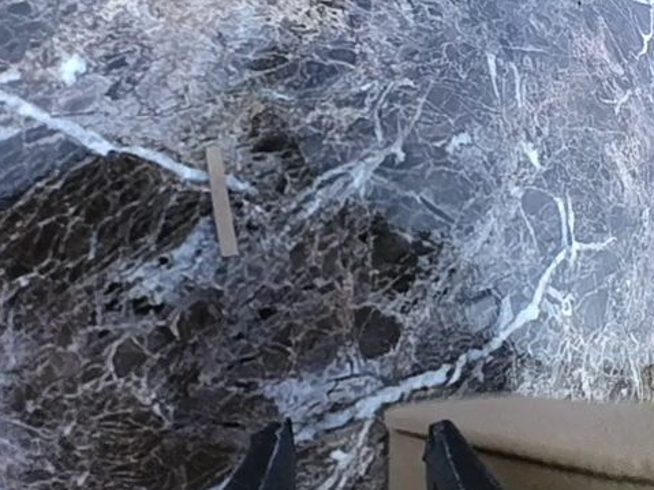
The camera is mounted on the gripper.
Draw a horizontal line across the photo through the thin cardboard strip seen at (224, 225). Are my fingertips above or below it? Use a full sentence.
In the photo, the fingertips are below the thin cardboard strip seen at (224, 225).
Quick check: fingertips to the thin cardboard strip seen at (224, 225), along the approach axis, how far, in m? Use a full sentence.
In the gripper's forward direction, the gap from the tips to the thin cardboard strip seen at (224, 225) measures 0.045 meters.
